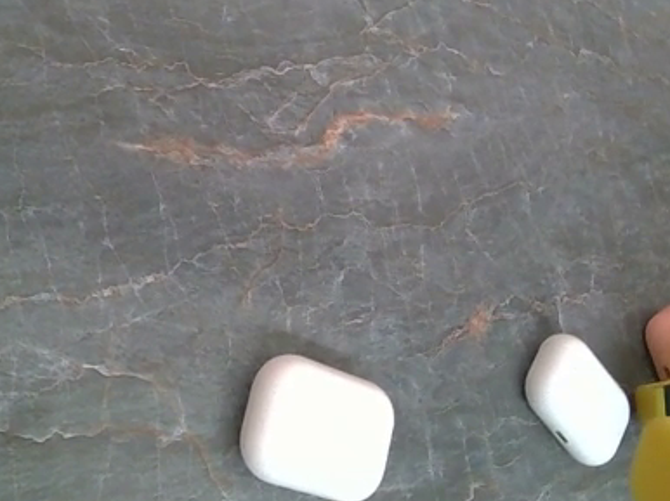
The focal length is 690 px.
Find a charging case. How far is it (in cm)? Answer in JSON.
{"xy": [575, 394], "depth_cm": 31.6}
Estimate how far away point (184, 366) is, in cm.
24.0
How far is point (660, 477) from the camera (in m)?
0.094
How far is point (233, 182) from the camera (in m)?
0.269
